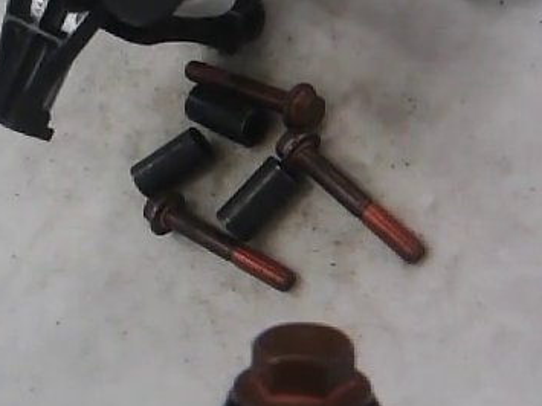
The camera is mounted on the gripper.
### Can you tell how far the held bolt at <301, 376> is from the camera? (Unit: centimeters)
Approximately 10.3 centimeters.

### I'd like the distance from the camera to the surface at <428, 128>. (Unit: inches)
Approximately 11.5 inches.

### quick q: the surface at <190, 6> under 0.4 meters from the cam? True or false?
True.

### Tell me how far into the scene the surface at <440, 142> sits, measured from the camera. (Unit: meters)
Approximately 0.288 meters.

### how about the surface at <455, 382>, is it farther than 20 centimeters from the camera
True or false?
True.

